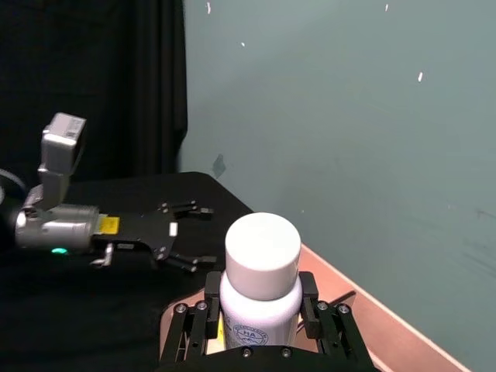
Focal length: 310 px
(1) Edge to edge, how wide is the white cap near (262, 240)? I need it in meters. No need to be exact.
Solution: I'd say 0.03 m.
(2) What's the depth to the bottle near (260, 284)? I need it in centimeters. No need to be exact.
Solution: It's 13 cm away.
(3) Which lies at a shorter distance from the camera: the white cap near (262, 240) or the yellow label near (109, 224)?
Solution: It looks like the white cap is nearer.
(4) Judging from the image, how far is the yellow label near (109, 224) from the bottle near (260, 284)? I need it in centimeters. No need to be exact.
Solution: Roughly 30 cm in a straight line.
